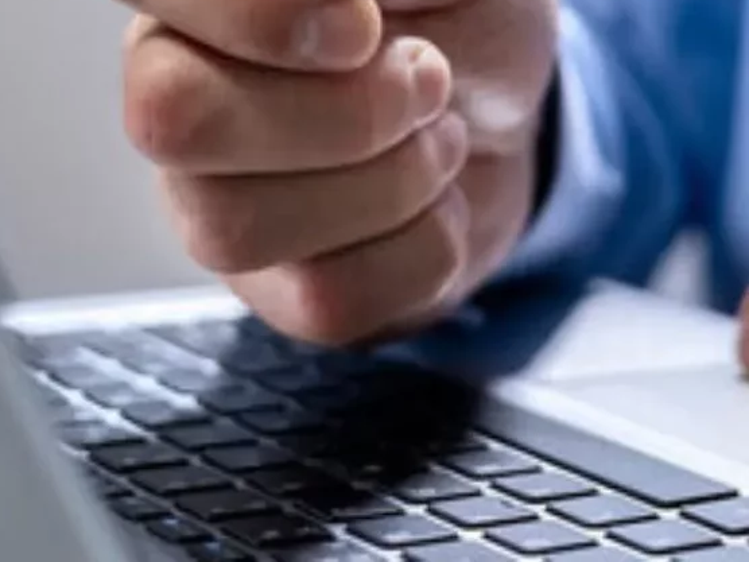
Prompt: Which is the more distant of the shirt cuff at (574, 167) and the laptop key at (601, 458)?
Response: shirt cuff

